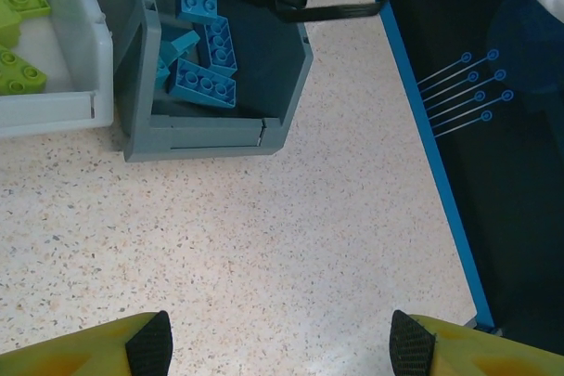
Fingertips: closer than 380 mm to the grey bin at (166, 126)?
Yes
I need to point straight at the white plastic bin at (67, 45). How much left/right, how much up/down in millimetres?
Left by 175 mm and up by 53 mm
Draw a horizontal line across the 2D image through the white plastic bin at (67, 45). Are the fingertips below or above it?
Below
